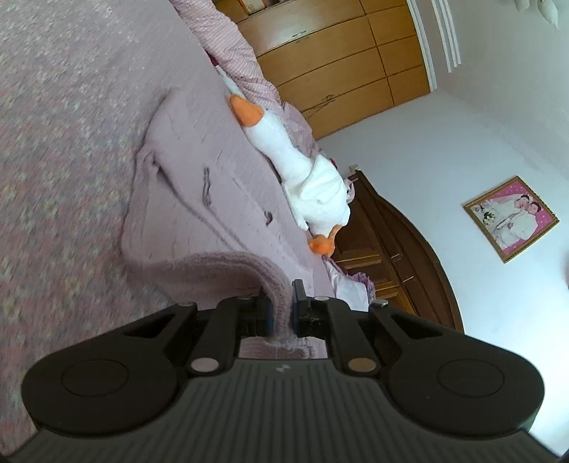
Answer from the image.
- lens-to-dark curved headboard distance (m): 1.73
- range to point (395, 63) (m): 2.54
- white wall position in the image: (462, 150)
- range offset the pale pink knit garment at (199, 199) behind point (167, 242) (m): 0.10
- white plush goose pixel: (302, 171)
